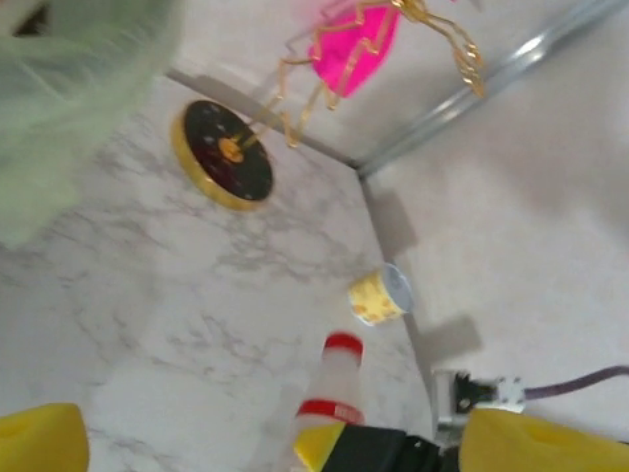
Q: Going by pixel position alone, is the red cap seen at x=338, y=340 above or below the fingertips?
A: Above
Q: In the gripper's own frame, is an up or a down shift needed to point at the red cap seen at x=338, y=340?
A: Down
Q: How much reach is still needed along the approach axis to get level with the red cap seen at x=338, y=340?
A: Approximately 25.7cm
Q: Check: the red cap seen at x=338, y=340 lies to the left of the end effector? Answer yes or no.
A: No
